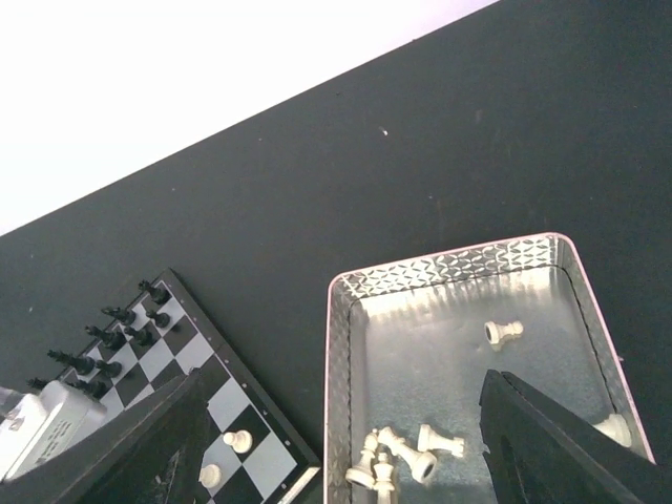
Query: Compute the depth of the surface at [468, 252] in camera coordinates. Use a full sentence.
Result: The camera is separated from the surface at [468, 252] by 29.2 centimeters.
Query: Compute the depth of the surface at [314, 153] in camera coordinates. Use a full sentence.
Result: The camera is separated from the surface at [314, 153] by 48.3 centimeters.
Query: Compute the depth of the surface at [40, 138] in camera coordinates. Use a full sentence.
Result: The camera is separated from the surface at [40, 138] by 59.8 centimeters.
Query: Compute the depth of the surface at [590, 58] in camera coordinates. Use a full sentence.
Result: The camera is separated from the surface at [590, 58] by 39.6 centimeters.
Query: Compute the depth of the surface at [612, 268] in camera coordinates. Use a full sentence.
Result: The camera is separated from the surface at [612, 268] by 28.9 centimeters.
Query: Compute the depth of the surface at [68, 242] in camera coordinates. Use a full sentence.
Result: The camera is separated from the surface at [68, 242] by 60.1 centimeters.
